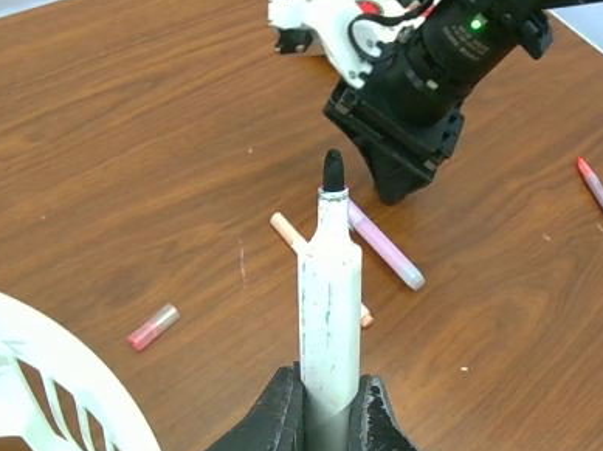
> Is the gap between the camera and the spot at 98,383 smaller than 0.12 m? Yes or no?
no
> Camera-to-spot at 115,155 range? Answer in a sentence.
I'd say 0.55 m.
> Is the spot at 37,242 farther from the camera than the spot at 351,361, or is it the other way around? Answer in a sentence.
The spot at 37,242 sits farther back.
